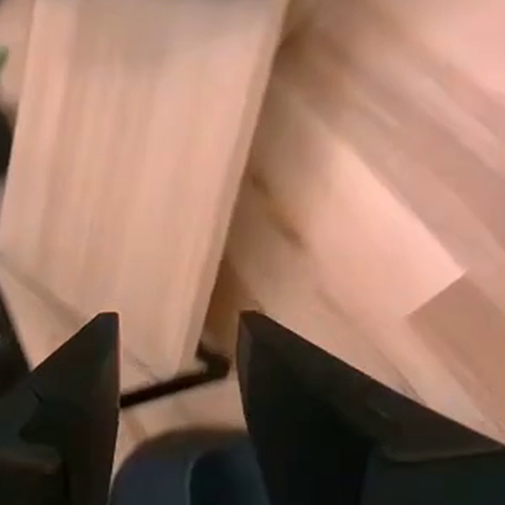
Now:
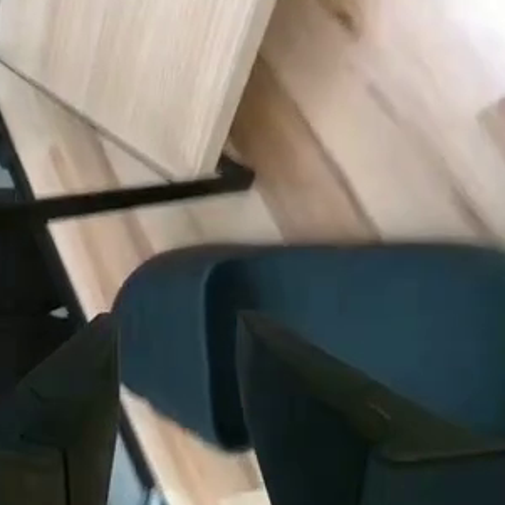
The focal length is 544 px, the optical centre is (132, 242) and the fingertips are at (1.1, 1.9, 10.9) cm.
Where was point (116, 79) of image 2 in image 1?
[102, 284]
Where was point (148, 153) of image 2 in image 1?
[135, 352]
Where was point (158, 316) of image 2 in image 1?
[150, 491]
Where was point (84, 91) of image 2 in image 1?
[75, 287]
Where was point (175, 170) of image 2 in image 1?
[157, 370]
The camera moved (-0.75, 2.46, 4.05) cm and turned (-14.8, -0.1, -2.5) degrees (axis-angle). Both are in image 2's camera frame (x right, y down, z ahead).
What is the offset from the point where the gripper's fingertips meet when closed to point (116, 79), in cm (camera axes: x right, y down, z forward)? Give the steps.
Match in image 1: (102, 284)
Lens distortion: small
With the camera's turn undone = (102, 284) rotated by (14.8, 0.1, 2.5) degrees = (104, 141)
Parallax in y = 141 − 79 = 62 px
Pixels from centre = 141 − 242 = -101 px
Depth = (focal length × move down − pixels from centre × move ahead) ÷ parallax = (544 × 2.46 − (-101) × 4.05) ÷ 62 = (1338.24 − (-409.05)) ÷ 62 = 1747.29 ÷ 62 = 28.2 cm
Right of the camera = (x − centre x) × depth ÷ focal length = (116 − 132) × 28.2 ÷ 544 = -0.8 cm
Down from the camera = (y − centre y) × depth ÷ focal length = (79 − 242) × 28.2 ÷ 544 = -8.4 cm
Offset = (right, down, depth) − fingertips = (-0.8, -8.4, 28.2) − (1.1, 1.9, 10.9) = (-1.9, -10.3, 17.3) cm
If I closed now, would that point be between the fingertips? no
